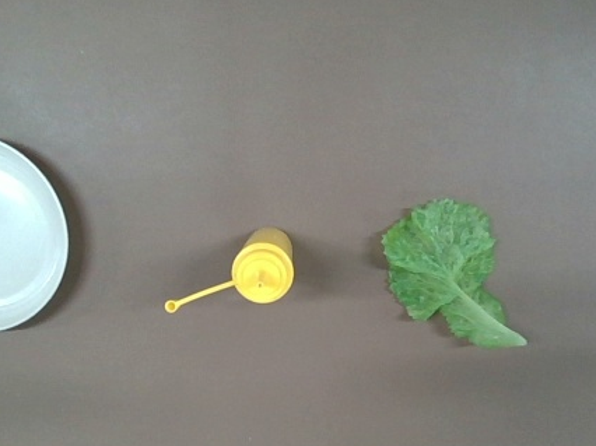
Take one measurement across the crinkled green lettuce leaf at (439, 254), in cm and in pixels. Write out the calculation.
True span ~ 14.3 cm
Endpoints: (424, 204), (465, 340)
Span in the image = sqrt((465 - 424)**2 + (340 - 204)**2) = 142 px
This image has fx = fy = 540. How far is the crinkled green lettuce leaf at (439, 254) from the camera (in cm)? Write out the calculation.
Depth = focal length * true span / span in the image = 540 * 14.3 / 142 = 54.4 cm
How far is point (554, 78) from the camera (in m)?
0.522
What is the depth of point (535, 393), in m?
0.583
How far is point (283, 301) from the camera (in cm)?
56.7
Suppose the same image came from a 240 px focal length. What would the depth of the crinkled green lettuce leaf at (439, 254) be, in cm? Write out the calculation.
Depth = focal length * true span / span in the image = 240 * 14.3 / 142 = 24.2 cm
